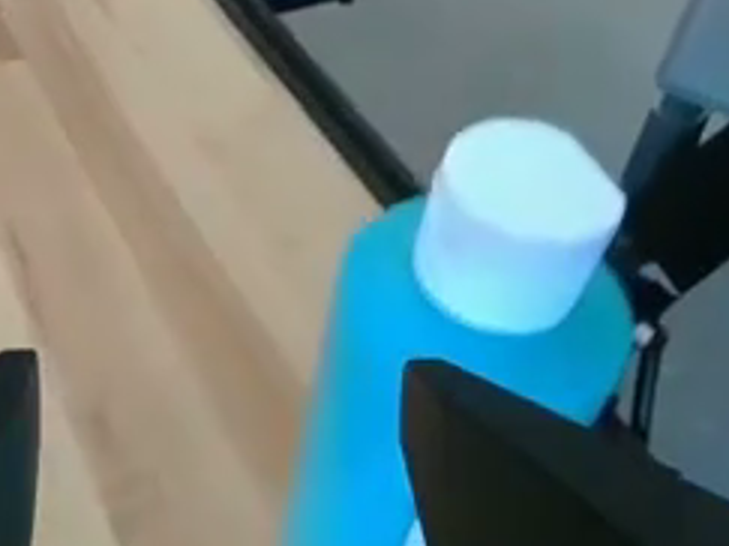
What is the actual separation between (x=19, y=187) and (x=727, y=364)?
18.30 inches

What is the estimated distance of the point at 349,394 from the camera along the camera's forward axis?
0.584 feet

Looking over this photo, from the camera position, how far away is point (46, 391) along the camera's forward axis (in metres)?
0.297

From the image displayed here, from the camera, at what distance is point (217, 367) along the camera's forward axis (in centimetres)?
31.6

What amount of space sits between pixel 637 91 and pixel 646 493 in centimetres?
176.1

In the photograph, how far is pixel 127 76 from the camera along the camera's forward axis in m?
0.403

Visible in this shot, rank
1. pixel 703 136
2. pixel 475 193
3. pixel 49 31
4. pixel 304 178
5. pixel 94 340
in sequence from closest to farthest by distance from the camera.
pixel 475 193 < pixel 94 340 < pixel 304 178 < pixel 49 31 < pixel 703 136

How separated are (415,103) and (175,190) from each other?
4.278 ft

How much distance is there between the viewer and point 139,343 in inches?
12.43

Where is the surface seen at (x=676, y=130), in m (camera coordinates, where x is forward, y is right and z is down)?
(0.777, 0.220, -0.106)

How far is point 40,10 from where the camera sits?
424 mm

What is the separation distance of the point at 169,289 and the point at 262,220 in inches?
1.91

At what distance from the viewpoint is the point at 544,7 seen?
1893 mm

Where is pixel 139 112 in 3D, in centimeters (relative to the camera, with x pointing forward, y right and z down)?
(39.0, -9.2, -6.6)

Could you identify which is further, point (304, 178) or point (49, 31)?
point (49, 31)

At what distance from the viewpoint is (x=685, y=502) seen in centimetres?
7.8

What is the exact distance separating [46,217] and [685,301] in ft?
1.601

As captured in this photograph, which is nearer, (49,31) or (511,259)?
(511,259)

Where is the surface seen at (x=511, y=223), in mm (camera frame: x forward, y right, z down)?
(148, 20, -7)

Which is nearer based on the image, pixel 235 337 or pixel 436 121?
pixel 235 337

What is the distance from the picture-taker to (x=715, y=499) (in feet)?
0.263

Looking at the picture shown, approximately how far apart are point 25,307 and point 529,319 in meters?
0.208

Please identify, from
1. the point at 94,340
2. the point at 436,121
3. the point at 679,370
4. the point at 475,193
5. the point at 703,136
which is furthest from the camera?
the point at 436,121
